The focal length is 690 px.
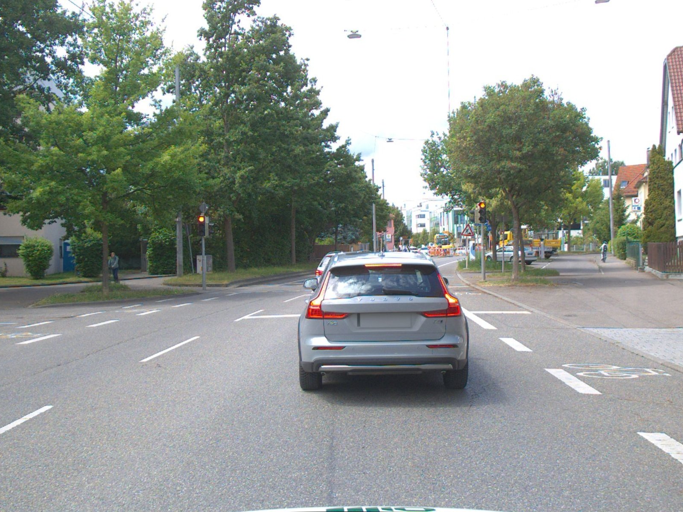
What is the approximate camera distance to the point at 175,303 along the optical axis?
2439 centimetres

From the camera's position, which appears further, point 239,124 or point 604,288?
point 239,124

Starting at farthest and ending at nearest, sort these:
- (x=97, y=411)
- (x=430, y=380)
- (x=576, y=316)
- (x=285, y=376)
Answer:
(x=576, y=316), (x=285, y=376), (x=430, y=380), (x=97, y=411)

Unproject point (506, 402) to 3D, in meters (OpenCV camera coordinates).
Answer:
(1.66, 1.41, 6.93)

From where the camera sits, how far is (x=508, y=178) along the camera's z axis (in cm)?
2462

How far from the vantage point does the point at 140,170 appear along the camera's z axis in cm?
2533

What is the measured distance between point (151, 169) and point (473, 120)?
11.7 meters

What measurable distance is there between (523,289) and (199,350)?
1473cm

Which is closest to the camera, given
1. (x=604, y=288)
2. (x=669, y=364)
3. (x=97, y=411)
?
(x=97, y=411)

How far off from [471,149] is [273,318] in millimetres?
11756

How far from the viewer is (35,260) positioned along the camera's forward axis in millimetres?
39027

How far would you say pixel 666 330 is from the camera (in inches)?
495

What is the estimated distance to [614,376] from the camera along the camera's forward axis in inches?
333

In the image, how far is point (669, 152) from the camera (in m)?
47.1

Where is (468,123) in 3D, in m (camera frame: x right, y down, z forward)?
(4.76, -4.74, 25.85)

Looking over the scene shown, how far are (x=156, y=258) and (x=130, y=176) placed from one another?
1862cm

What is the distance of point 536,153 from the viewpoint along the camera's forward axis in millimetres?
23783

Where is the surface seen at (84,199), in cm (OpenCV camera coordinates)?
(-898, -188, 2416)

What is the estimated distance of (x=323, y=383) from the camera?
7.29 m

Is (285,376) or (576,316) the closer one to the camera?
(285,376)

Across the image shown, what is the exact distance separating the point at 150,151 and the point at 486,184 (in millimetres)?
13775

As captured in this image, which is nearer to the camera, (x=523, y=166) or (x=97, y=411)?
(x=97, y=411)

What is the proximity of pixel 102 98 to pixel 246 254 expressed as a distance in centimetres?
2883
